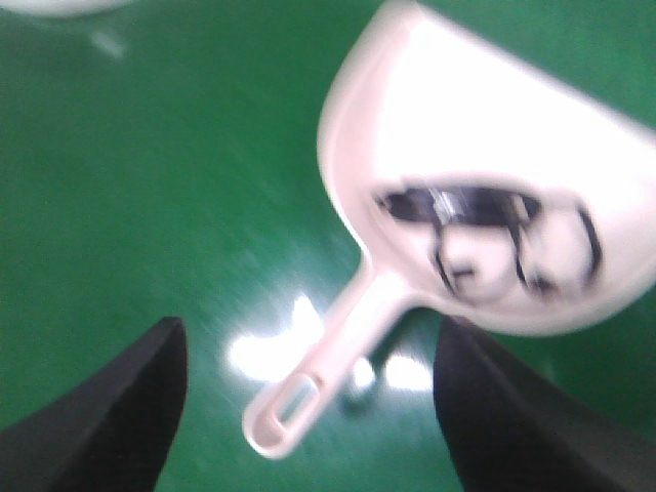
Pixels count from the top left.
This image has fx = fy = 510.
Right now, the handle at (283, 412) is 191 mm from the gripper tips.
